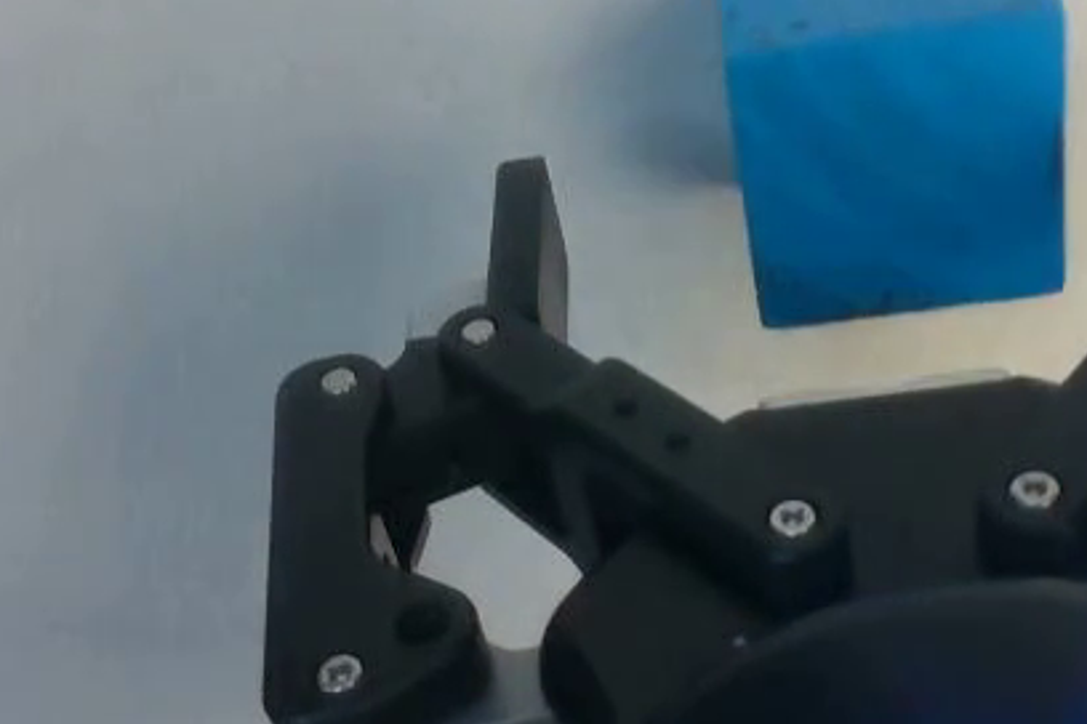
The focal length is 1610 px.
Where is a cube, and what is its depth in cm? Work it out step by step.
Position in the image: (891, 110)
Opposite edges: (732, 130), (1068, 87)
Apparent span = √((1068 − 732)² + (130 − 87)²) = 339 px
Actual span ≈ 4.9 cm
Depth = focal length × actual span ÷ apparent span = 1610 × 4.9 ÷ 339 = 23.3 cm
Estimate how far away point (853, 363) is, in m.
0.328
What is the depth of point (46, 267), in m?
0.318
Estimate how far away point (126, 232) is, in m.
0.313
